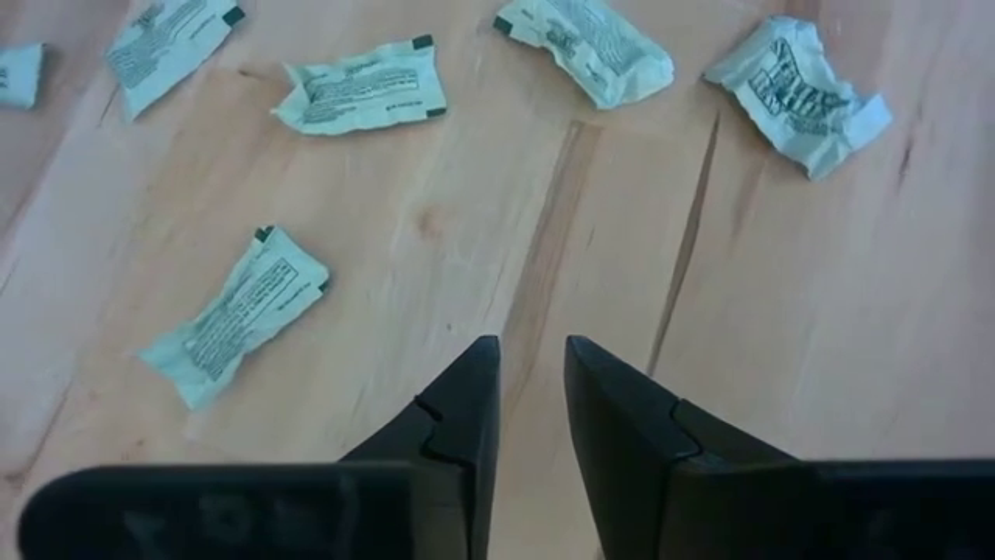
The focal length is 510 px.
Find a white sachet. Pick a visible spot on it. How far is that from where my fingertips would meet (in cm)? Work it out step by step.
Where the fingertips would meet: at (543, 364), depth ~ 10.9 cm
White sachet: at (816, 122), depth ~ 15.0 cm
Ahead = object depth - fingertip depth = 15.0 - 10.9 = 4.1 cm
Right of the fingertips ~ 8.6 cm
Down from the fingertips ~ -6.5 cm
Distance = sqrt(ahead**2 + right**2 + down**2) = sqrt(4.1**2 + 8.6**2 + (-6.5)**2) = 11.5 cm
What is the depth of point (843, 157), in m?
0.15
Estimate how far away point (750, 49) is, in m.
0.16
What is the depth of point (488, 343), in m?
0.10
